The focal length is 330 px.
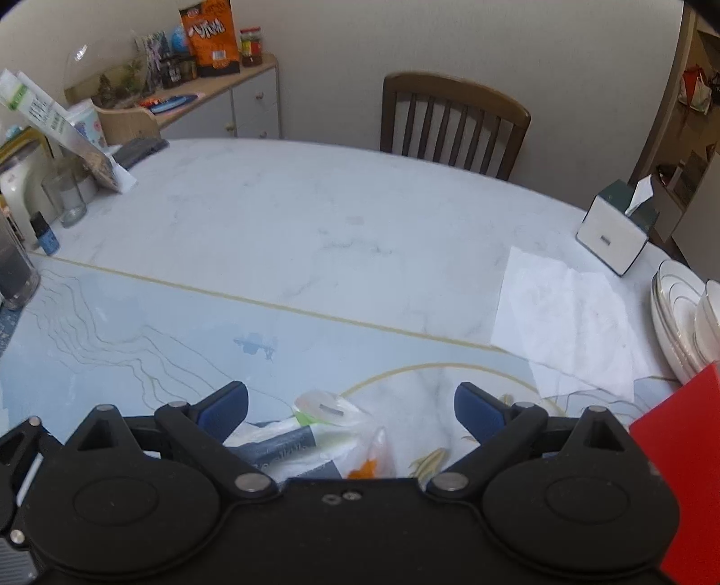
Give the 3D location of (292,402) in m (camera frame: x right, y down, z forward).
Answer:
(-0.042, 0.065, 0.221)

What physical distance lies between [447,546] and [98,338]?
1.031 feet

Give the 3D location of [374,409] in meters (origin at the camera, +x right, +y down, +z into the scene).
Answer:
(0.014, 0.069, 0.220)

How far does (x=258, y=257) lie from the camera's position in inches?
12.06

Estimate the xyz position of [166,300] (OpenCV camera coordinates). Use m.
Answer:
(-0.168, -0.006, 0.269)

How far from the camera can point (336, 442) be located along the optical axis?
141 millimetres

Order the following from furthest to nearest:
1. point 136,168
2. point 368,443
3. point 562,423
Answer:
point 136,168 > point 368,443 > point 562,423

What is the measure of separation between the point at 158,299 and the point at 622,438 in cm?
32.5

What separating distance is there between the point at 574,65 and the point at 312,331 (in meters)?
1.090

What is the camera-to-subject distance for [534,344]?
0.846 ft

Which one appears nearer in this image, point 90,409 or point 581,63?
point 90,409

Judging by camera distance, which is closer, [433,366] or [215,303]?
[433,366]

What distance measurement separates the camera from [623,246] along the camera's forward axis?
0.304 m

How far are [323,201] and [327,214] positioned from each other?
2.6 cm

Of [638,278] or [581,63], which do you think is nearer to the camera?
[638,278]

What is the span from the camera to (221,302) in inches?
10.68

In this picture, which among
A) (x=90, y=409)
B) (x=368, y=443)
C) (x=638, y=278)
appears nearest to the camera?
(x=368, y=443)

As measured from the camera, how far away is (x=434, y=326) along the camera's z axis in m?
0.267

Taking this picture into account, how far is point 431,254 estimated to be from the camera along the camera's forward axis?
12.63 inches

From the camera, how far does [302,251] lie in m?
0.314

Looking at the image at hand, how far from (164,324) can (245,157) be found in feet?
0.967

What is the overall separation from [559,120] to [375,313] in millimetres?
1022

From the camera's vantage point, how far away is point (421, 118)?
927mm
